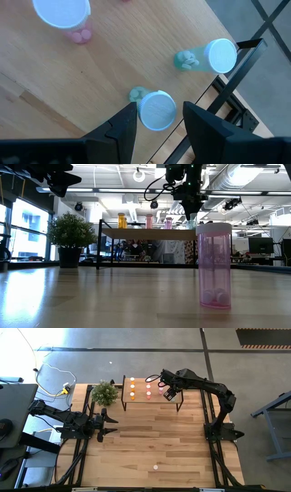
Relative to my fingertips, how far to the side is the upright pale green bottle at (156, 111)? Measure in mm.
left: 5 mm
